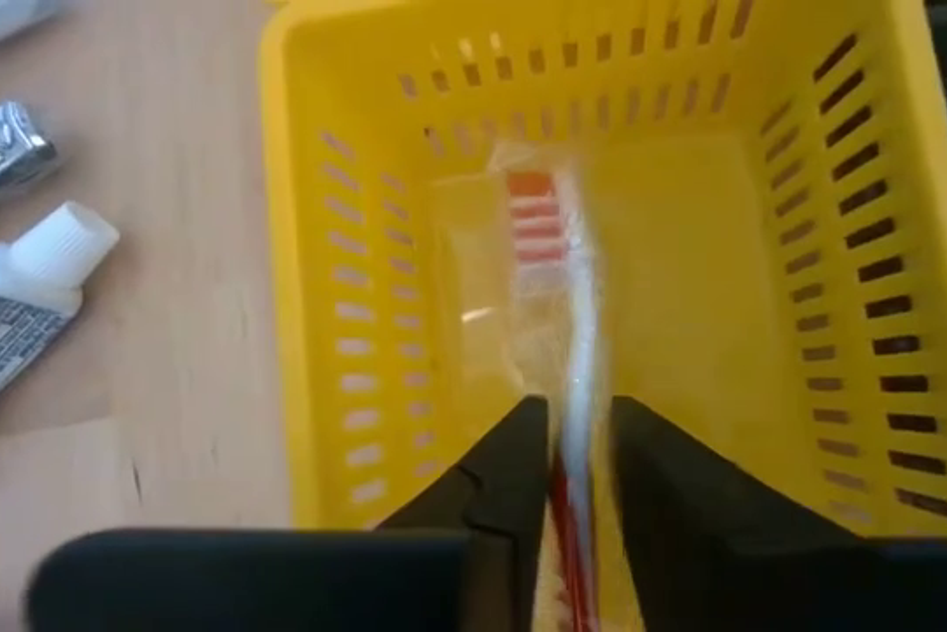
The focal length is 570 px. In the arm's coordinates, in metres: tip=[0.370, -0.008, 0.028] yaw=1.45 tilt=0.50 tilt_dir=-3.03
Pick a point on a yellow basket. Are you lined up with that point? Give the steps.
Yellow basket: at (805, 336)
Where the gripper would land: (594, 410)
Gap right in the image ~ 0.049 m
Gap up in the image ~ 0.017 m
Image right, in the arm's axes = (cos(yaw), sin(yaw)) = (cos(1.45), sin(1.45)) = (0.121, 0.993)
Image up, in the arm's axes = (-sin(yaw), cos(yaw)) = (-0.993, 0.121)
Move = gap right * image right + gap up * image up = 0.049 * (0.121, 0.993) + 0.017 * (-0.993, 0.121) = (-0.011, 0.051) m
Goal = tip + move = (0.370, -0.008) + (-0.011, 0.051) = (0.359, 0.043) m
Distance to move = sqrt((-0.011)**2 + 0.051**2) = 0.052 m
Lined up (within 0.02 m)? 0.052 >= 0.02, so no
